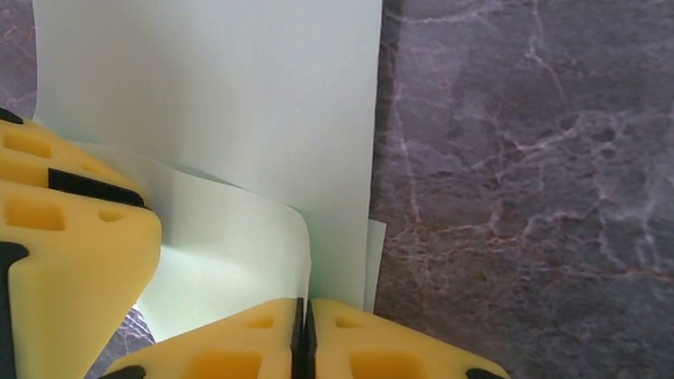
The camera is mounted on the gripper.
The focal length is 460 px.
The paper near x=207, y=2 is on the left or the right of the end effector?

Left.

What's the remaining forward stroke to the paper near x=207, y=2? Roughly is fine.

3 centimeters.

